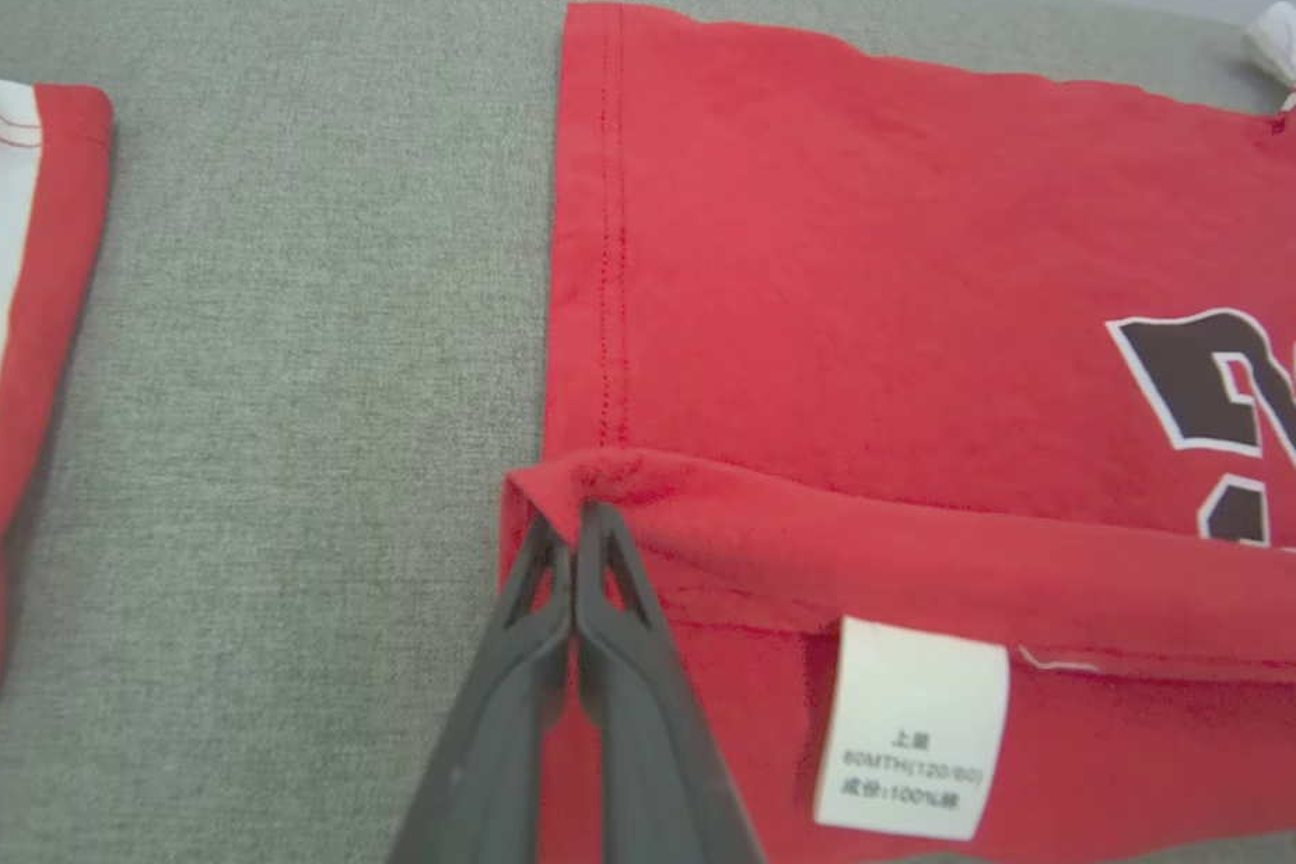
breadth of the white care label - 2.5 centimetres.
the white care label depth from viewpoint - 9.9 centimetres.
